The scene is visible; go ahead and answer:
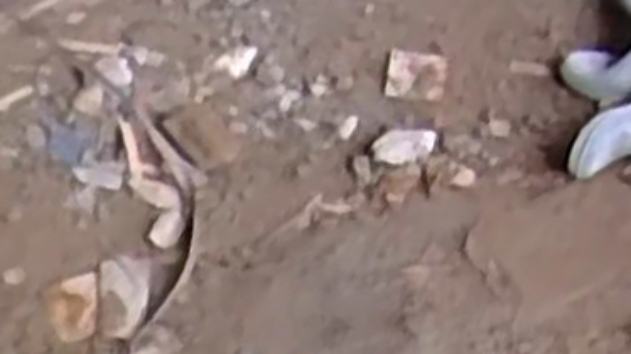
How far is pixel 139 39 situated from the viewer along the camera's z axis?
7.130ft

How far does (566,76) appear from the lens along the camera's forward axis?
2.045m

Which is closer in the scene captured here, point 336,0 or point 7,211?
point 7,211

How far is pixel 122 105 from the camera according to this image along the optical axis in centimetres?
205.3

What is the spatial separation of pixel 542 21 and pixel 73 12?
0.853 meters

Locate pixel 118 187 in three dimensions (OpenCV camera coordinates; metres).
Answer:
(-0.308, 0.017, 1.953)

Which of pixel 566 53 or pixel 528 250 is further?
pixel 566 53

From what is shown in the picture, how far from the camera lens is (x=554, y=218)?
6.068 feet

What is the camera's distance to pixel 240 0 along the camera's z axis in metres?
2.250

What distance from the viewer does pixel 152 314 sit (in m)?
1.807

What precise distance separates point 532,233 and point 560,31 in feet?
1.626

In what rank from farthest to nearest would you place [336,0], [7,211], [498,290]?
[336,0]
[7,211]
[498,290]

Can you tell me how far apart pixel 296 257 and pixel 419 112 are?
351mm

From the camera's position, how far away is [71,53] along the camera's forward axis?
216.4 centimetres

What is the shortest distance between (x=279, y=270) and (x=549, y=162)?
45.9 cm

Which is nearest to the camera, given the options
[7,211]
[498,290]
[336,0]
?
[498,290]

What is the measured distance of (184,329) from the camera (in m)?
1.770

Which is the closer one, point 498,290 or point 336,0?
point 498,290

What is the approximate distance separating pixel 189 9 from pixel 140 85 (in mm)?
236

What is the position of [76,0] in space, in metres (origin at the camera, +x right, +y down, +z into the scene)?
(-0.443, -0.328, 2.315)

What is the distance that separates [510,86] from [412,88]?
0.164 m

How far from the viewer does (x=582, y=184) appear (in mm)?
1864

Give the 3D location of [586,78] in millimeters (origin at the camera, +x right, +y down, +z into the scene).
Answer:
(454, -166, 2035)
